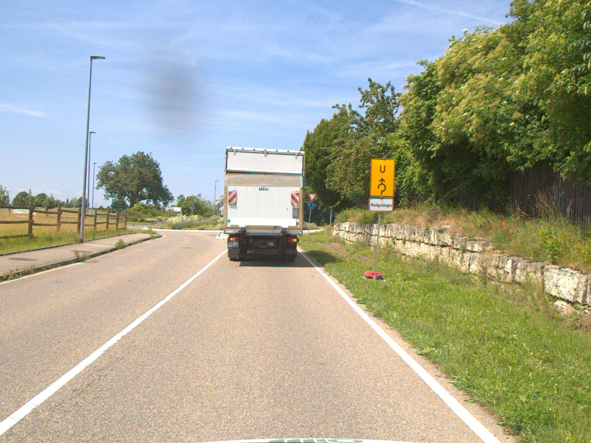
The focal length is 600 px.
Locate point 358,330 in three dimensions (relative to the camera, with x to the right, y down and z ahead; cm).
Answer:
(91, 149, 859)

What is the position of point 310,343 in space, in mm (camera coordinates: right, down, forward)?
(195, 1493, 7673)

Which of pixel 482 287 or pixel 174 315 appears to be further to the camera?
pixel 482 287

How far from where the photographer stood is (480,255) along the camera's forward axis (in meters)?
14.1

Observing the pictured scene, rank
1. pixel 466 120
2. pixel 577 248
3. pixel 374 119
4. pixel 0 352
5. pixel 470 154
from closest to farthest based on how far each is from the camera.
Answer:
pixel 0 352 < pixel 577 248 < pixel 466 120 < pixel 470 154 < pixel 374 119

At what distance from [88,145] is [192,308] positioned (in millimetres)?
18766

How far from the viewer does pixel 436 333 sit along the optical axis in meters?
7.90

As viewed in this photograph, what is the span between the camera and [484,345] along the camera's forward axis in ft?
24.8

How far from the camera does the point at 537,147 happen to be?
14434mm

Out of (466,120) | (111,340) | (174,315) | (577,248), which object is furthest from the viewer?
(466,120)

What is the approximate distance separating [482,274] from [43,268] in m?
11.0

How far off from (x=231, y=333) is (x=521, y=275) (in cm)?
638

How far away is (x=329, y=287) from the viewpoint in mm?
13754

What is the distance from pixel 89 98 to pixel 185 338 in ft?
71.2

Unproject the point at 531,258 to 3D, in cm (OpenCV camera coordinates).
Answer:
(480, 71, 1222)

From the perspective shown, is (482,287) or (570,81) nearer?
(570,81)

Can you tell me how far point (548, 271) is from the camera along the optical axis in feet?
35.7

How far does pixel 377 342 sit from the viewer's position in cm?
762

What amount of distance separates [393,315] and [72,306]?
17.7 ft

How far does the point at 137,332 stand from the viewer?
26.7ft

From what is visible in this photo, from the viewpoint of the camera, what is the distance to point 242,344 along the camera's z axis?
7.39 metres

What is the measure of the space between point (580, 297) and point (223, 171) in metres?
11.5

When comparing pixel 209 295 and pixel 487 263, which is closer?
pixel 209 295
